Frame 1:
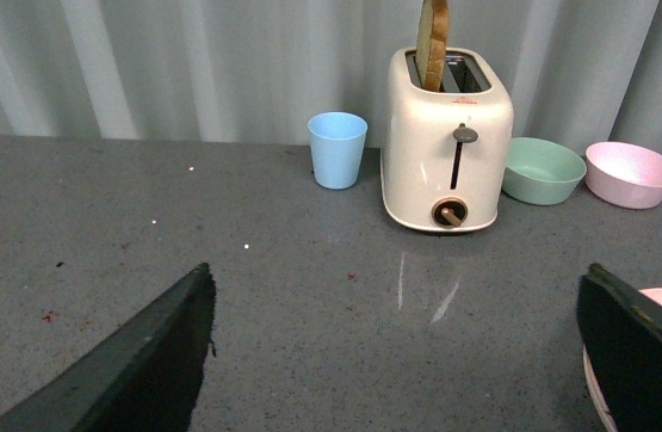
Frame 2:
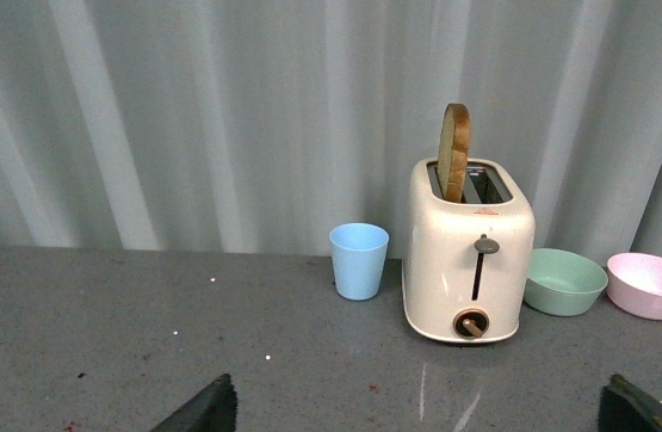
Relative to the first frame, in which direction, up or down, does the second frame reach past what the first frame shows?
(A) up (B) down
A
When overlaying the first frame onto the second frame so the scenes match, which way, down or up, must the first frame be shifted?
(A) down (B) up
A
